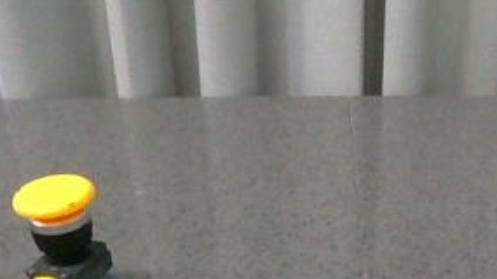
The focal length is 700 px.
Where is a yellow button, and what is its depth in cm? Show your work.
Location: (53, 197)
Endpoints: (13, 198), (93, 198)
Apparent size = 93 - 13 = 80 px
Actual size ~ 3.9 cm
Distance = focal length * actual size / apparent size = 700 * 3.9 / 80 = 34.1 cm
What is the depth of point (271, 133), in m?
0.583
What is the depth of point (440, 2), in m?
0.651
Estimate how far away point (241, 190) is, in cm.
49.5
